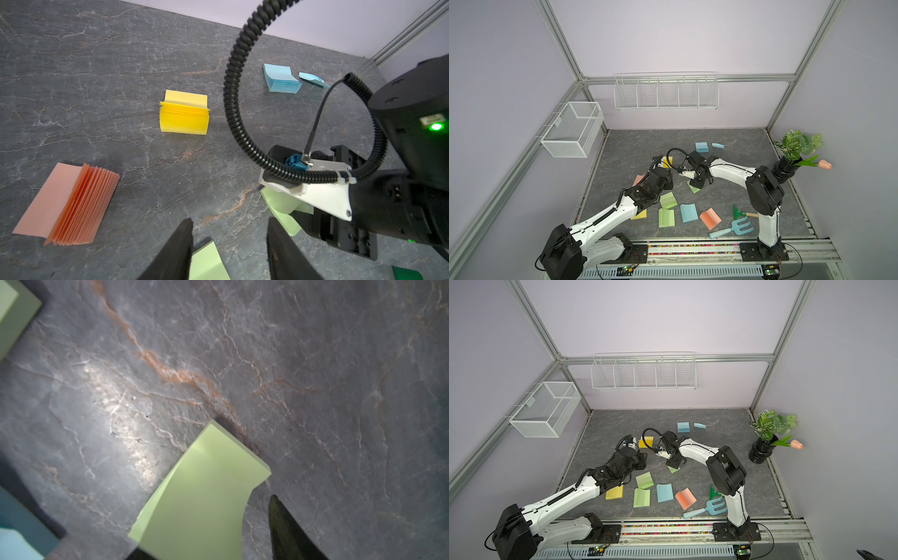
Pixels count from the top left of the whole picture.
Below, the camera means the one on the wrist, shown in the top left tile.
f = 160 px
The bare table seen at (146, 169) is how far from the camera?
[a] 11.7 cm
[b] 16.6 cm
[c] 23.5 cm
[c] 23.5 cm
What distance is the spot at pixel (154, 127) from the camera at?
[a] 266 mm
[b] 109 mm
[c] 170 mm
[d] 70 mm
[a] 266 mm
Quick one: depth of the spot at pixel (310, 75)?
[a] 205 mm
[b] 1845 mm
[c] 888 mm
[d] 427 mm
[d] 427 mm
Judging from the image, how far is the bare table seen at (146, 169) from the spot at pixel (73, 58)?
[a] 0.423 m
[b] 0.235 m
[b] 0.235 m
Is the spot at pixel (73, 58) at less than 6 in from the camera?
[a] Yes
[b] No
[b] No
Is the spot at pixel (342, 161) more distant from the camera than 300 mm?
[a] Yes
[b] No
[b] No
